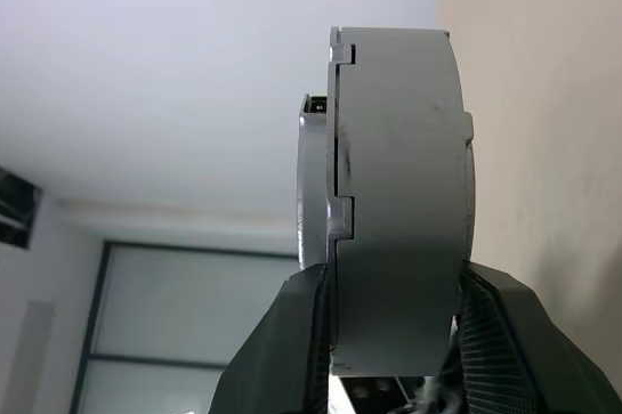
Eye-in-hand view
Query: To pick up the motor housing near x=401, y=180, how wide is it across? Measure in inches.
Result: 1.5in
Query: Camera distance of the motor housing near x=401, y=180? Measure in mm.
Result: 88mm
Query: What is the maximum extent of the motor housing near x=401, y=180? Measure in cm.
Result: 8.0cm
